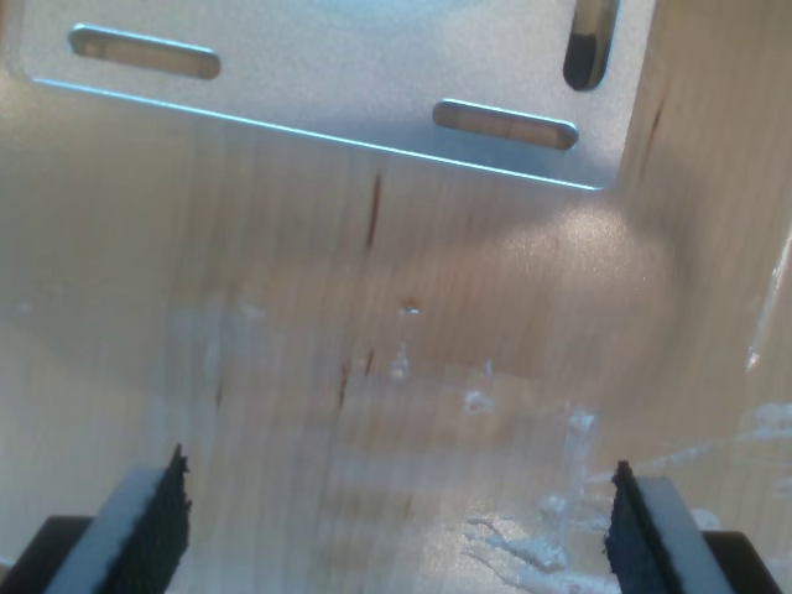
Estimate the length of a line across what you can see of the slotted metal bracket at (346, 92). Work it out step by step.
Actual size ≈ 10.9 cm
Edges: (119, 92), (635, 92)
Size in the image = 635 - 119 = 516 px
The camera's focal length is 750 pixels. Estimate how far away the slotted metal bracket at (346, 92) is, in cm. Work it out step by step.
Distance from the camera = focal length * actual size / size in the image = 750 * 10.9 / 516 = 15.8 cm
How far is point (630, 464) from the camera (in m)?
0.180
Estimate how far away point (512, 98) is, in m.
0.162
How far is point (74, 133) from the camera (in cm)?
16.4
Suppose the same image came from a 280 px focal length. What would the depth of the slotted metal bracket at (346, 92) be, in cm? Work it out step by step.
Distance from the camera = focal length * actual size / size in the image = 280 * 10.9 / 516 = 5.9 cm
